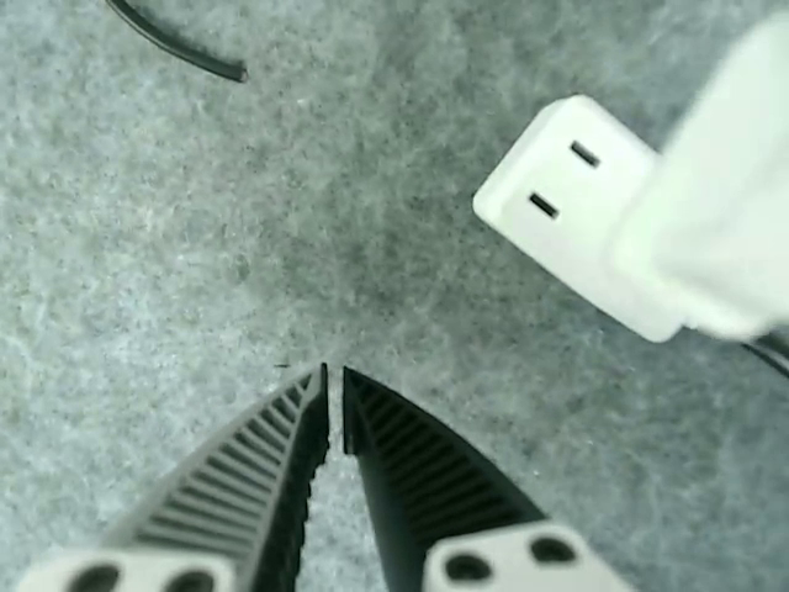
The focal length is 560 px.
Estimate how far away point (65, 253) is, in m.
0.152
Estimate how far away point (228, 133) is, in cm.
13.9
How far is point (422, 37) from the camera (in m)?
0.128
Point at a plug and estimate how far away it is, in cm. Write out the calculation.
Pixel: (560, 191)
Opposite edges: (562, 281), (656, 160)
Span in the image = √((656 - 562)² + (281 - 160)²) = 153 px
Real span ≈ 2.8 cm
Depth = focal length × real span / span in the image = 560 × 2.8 / 153 = 10.2 cm
